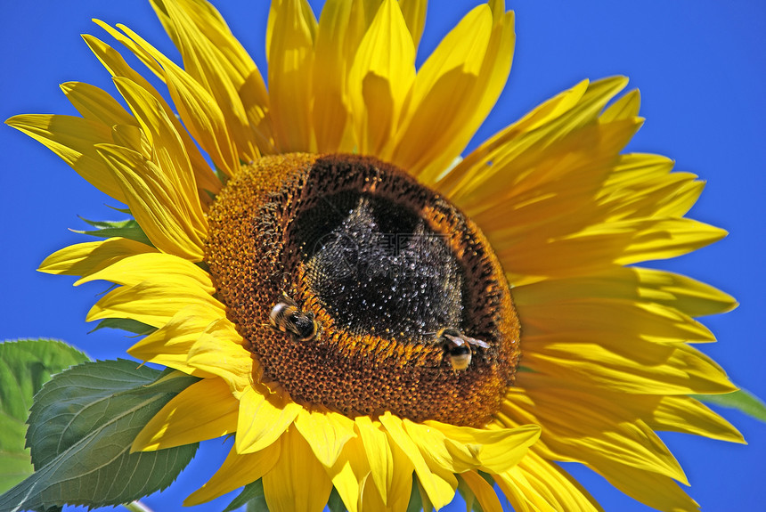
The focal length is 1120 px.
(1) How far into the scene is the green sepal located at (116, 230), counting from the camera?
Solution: 0.393 meters
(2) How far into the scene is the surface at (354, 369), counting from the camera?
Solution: 0.410 meters
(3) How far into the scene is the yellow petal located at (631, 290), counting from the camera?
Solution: 0.456 meters
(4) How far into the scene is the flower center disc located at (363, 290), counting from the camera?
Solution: 0.433 meters
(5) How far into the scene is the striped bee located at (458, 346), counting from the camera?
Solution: 0.426 meters
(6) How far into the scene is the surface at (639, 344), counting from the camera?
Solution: 0.454 meters
